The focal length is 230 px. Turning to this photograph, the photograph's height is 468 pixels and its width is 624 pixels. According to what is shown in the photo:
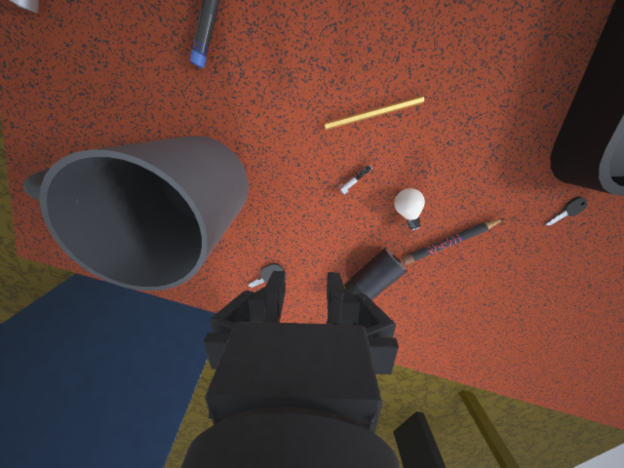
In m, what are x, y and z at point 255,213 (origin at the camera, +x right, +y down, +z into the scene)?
(-0.056, -0.021, 0.231)

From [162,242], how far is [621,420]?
0.85m

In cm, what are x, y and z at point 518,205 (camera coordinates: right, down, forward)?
(21.3, -3.0, 23.6)

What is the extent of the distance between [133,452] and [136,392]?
20.8 cm

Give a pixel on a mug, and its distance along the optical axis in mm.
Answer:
(141, 208), 183 mm

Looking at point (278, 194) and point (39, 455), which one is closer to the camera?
point (278, 194)

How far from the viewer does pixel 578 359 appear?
0.35 meters

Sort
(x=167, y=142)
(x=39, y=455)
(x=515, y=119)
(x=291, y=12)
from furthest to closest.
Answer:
(x=39, y=455), (x=515, y=119), (x=291, y=12), (x=167, y=142)

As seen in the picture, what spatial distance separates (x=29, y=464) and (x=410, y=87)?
4.476 ft

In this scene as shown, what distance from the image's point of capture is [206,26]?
15.9 centimetres

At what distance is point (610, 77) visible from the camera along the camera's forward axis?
0.558 feet

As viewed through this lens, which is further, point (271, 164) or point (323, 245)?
point (323, 245)

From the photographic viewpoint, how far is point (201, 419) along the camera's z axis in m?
2.07

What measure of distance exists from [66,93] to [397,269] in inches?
12.52

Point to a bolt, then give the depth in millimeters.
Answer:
[354,179], 212 millimeters

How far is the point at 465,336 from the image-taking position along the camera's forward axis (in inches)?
12.75

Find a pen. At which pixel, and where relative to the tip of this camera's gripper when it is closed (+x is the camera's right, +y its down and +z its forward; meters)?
(449, 241), offset (0.151, -0.029, 0.070)

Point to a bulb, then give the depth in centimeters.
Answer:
(409, 206), 20.6 centimeters

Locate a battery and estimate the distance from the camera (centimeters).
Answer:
(376, 275), 23.4 centimeters

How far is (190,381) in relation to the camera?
1.07m

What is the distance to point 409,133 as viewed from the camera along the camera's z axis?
0.20m

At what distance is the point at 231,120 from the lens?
7.61 inches

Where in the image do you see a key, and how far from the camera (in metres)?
[266,274], 0.261 metres
